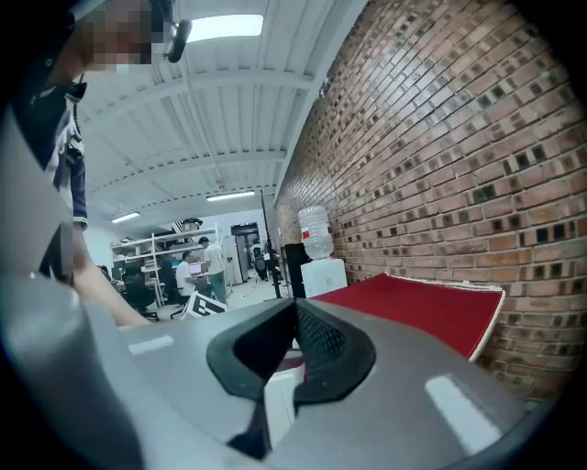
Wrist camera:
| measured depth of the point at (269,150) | 96 in |
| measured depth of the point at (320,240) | 42 in |
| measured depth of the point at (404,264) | 25 in |
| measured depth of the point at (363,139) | 29 in |
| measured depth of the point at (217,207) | 147 in |
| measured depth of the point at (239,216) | 180 in |
